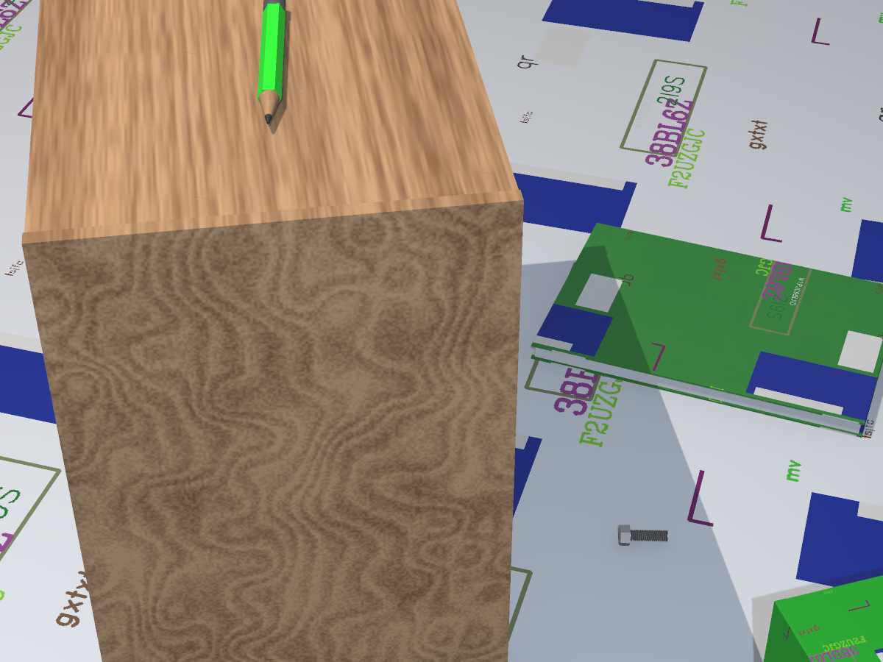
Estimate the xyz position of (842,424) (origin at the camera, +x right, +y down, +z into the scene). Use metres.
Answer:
(0.216, 0.050, 0.917)

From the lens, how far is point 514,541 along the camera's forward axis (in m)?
0.857

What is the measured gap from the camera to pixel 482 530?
0.718 m

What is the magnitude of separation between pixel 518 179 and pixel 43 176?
522mm

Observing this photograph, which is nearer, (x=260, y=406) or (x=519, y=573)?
(x=260, y=406)

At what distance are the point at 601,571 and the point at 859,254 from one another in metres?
0.316

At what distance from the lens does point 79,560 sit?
2.778ft

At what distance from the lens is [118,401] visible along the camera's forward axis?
645 mm

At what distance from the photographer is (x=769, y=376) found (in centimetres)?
94.0

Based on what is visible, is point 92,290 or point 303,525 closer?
point 92,290

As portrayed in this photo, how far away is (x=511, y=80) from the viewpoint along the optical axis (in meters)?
1.207

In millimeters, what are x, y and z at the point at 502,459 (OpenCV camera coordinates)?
(25, 52, 694)

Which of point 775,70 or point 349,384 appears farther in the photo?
point 775,70

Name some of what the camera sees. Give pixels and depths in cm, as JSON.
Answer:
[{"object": "pencil", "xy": [271, 57], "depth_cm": 67.8}]

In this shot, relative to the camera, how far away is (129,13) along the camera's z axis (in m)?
0.724

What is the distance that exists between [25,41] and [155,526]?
0.661 metres

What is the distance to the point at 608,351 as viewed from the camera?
3.139 ft

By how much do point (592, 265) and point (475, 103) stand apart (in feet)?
1.193
